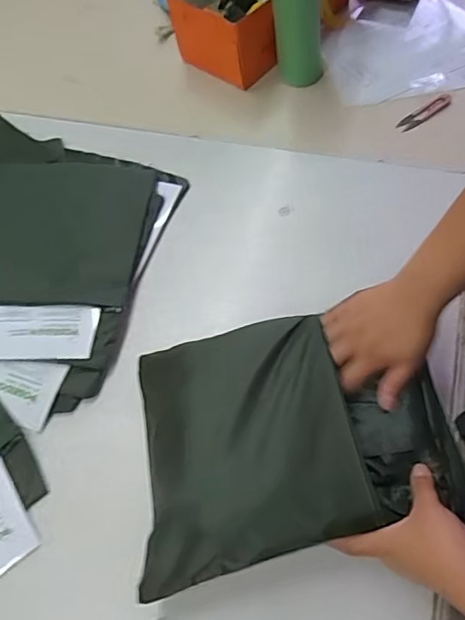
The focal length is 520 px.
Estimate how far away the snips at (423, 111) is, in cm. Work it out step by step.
Endpoints: (397, 129), (451, 96)
Physical size: about 10.0 cm
Size in the image = sqrt((451 - 397)^2 + (129 - 96)^2) = 63 px
Distance from the camera = focal length * physical size / size in the image = 520 * 10.0 / 63 = 82.5 cm
